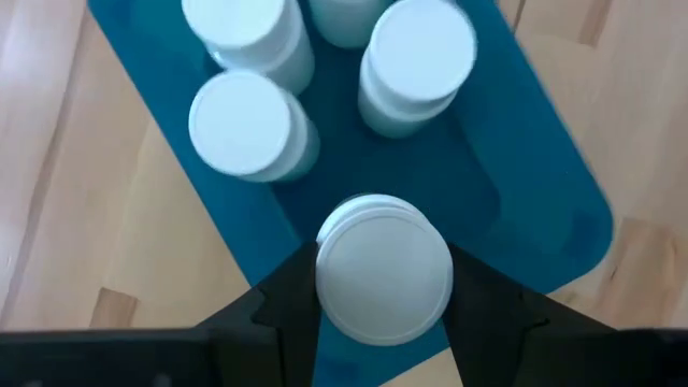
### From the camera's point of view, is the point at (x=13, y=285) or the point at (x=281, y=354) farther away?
the point at (x=13, y=285)

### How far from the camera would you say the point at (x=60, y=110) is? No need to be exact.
about 19 cm

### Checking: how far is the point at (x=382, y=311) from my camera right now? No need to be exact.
about 9 cm

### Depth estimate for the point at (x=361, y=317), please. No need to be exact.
about 9 cm

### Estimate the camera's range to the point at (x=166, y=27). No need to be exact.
about 13 cm

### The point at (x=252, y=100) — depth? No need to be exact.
about 12 cm

